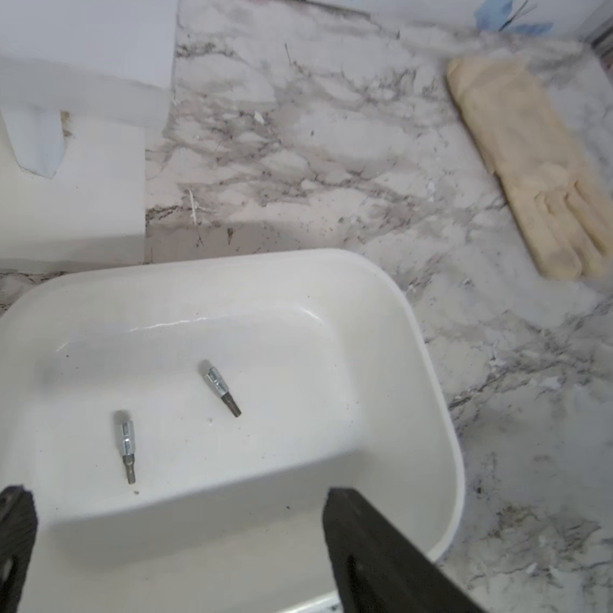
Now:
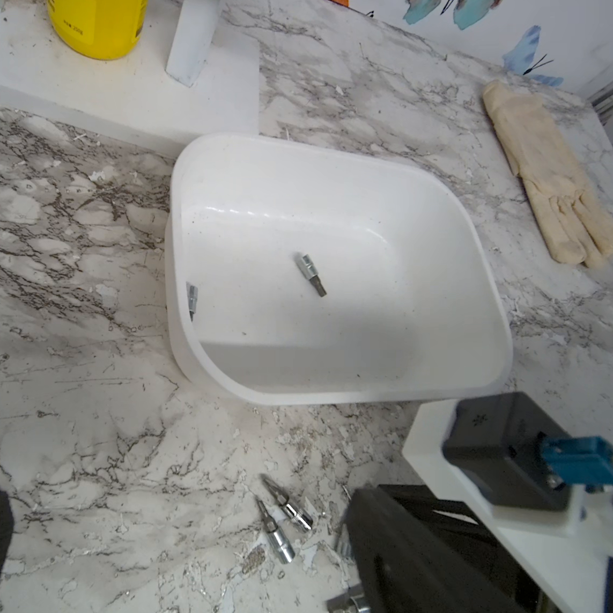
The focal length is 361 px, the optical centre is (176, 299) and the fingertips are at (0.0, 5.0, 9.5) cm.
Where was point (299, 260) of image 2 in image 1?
[205, 375]
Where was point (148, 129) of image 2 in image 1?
out of view
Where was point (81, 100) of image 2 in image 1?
out of view
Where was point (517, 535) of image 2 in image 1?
out of view
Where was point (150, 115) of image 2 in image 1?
out of view
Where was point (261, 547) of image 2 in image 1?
out of view
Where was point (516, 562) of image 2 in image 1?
out of view
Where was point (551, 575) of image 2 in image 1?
out of view
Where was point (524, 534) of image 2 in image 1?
out of view
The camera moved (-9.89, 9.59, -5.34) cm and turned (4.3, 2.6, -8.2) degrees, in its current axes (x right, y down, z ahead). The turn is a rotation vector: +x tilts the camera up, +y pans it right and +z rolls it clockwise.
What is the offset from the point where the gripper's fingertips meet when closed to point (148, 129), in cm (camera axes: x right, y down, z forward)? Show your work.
In image 1: out of view, so can't triangulate
Depth by eye ≈ 28.0 cm
Right of the camera ≈ -2.2 cm
Down from the camera ≈ -12.4 cm
From the fingertips = (right, down, depth) − fingertips = (-2.2, -12.4, 28.0) − (0.0, 5.0, 9.5) = (-2.2, -17.4, 18.5) cm
Between the fingers? no
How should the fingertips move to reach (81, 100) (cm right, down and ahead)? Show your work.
In image 1: out of view, so can't triangulate
Depth by eye ≈ 26.9 cm
Right of the camera ≈ -7.1 cm
Down from the camera ≈ -14.0 cm
From the fingertips = (right, down, depth) − fingertips = (-7.1, -14.0, 26.9) − (0.0, 5.0, 9.5) = (-7.1, -19.0, 17.4) cm
Between the fingers? no
